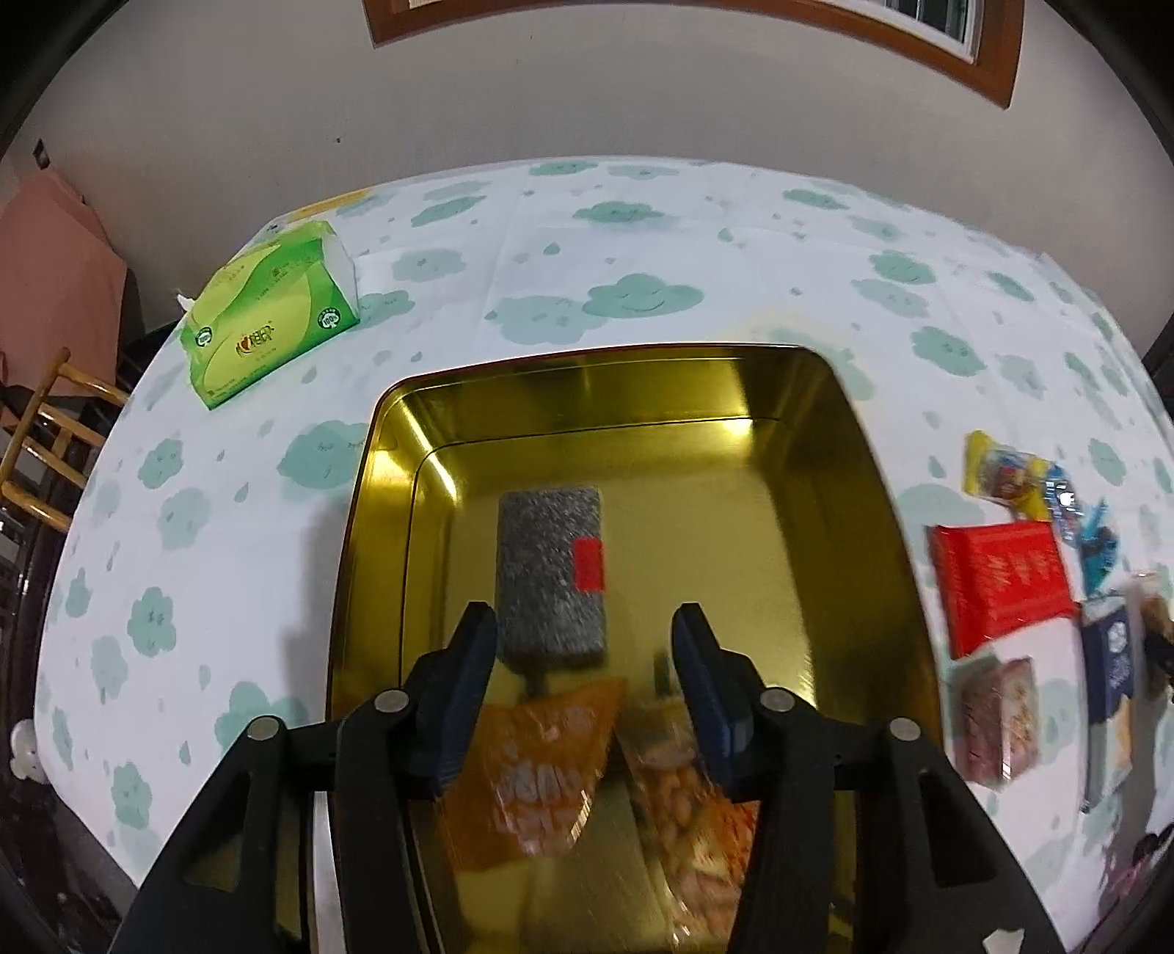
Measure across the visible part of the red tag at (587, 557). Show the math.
Actual span ~ 1.8 cm
Endpoints: (586, 538), (589, 592)
Span in the image = sqrt((589 - 586)**2 + (592 - 538)**2) = 54 px
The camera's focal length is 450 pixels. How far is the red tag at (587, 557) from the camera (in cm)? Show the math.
Distance = focal length * actual span / span in the image = 450 * 1.8 / 54 = 15.0 cm
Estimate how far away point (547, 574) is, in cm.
14.3
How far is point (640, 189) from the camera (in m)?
0.32
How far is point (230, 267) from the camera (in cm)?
21.1
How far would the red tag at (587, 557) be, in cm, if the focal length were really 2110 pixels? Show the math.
Distance = focal length * actual span / span in the image = 2110 * 1.8 / 54 = 70.3 cm
